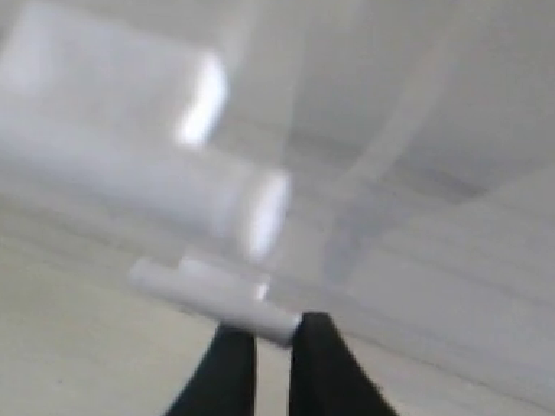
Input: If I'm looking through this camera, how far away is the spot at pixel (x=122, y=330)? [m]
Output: 0.158
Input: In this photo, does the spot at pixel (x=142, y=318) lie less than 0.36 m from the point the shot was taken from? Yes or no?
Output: yes
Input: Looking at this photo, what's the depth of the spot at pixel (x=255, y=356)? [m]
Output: 0.096
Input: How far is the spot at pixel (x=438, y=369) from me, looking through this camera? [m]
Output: 0.150
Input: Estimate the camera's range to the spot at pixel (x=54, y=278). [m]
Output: 0.162
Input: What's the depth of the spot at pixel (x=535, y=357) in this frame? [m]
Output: 0.148
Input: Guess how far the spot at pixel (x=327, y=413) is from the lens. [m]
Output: 0.082
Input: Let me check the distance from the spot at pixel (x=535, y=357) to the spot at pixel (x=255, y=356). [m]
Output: 0.077
